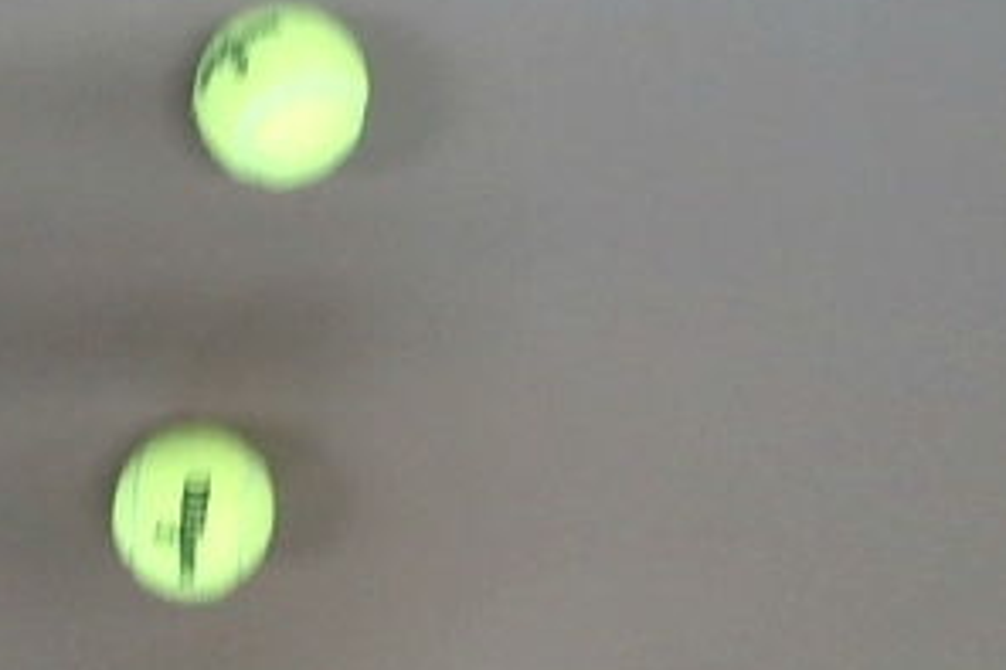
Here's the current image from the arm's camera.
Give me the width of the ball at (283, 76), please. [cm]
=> My estimate is 6.6 centimetres.
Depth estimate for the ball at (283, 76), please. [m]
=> The depth is 0.496 metres.
